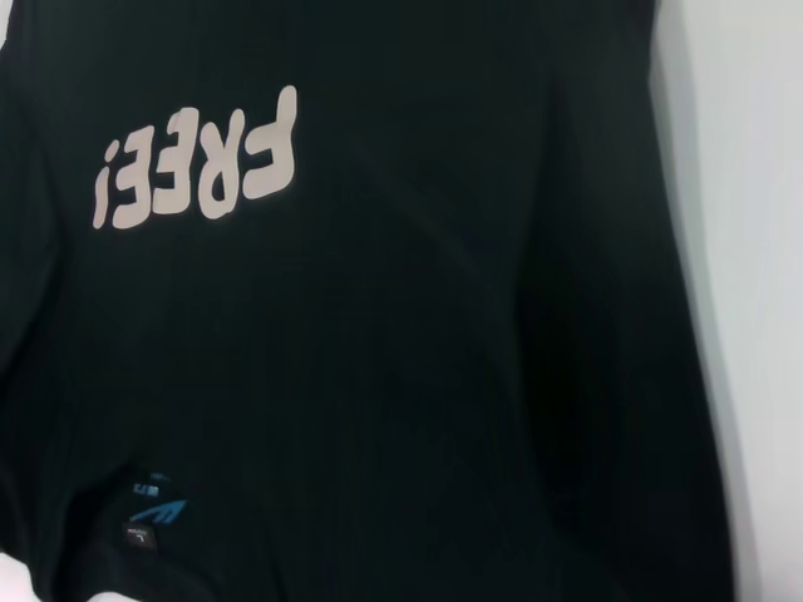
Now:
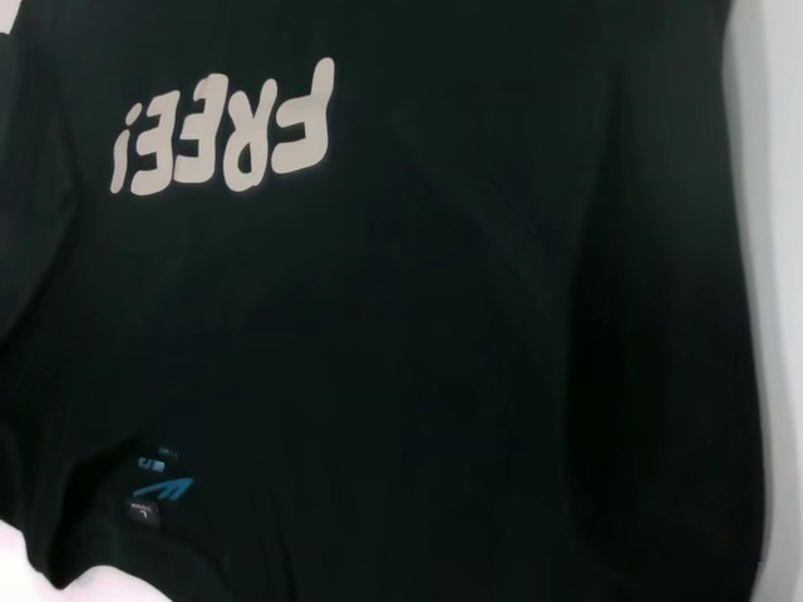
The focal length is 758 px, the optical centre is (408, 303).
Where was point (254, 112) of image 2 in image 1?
[224, 142]
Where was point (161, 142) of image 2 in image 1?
[139, 176]
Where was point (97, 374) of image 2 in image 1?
[90, 405]
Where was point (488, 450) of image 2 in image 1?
[457, 453]
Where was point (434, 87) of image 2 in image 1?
[389, 108]
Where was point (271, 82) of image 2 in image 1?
[239, 112]
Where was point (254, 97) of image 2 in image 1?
[223, 127]
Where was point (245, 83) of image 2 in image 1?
[214, 115]
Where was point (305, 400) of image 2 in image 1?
[286, 417]
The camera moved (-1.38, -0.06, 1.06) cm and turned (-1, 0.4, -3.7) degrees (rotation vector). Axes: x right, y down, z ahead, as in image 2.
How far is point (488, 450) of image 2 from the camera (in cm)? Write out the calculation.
In image 1: (457, 453)
Lens distortion: small
Corrected for the turn = (457, 453) rotated by (1, -0.4, 3.7) degrees = (442, 442)
Disparity in x = 442 − 488 = -46 px
Pixels from centre = 442 − 408 = 34 px
Depth = (focal length × move right − pixels from centre × move ahead) ÷ disparity = (758 × (-1.38) − 34 × 1.06) ÷ (-46) = (-1046.04 − 36.04) ÷ (-46) = -1082.08 ÷ (-46) = 23.5 cm
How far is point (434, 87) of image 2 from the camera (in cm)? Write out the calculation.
In image 1: (389, 108)
Lens distortion: small
Corrected for the turn = (389, 108) rotated by (1, -0.4, 3.7) degrees = (397, 93)
Disparity in x = 397 − 434 = -37 px
Pixels from centre = 397 − 408 = -11 px
Depth = (focal length × move right − pixels from centre × move ahead) ÷ disparity = (758 × (-1.38) − (-11) × 1.06) ÷ (-37) = (-1046.04 − (-11.66)) ÷ (-37) = -1034.38 ÷ (-37) = 28.0 cm
